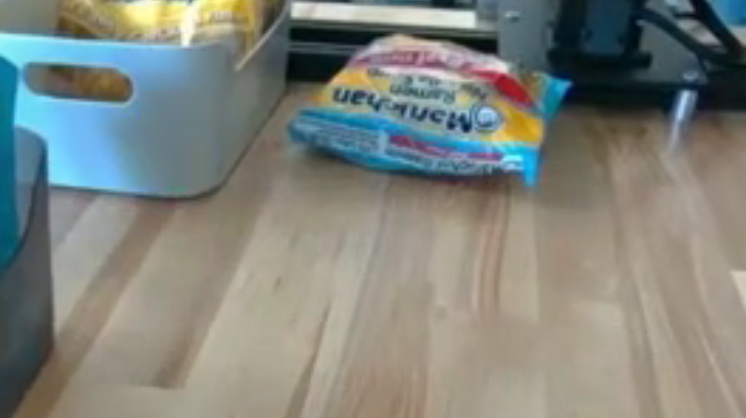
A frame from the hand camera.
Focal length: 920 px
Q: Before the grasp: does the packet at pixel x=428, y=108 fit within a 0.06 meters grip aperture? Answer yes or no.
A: no
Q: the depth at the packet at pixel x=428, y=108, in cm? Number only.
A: 48.5
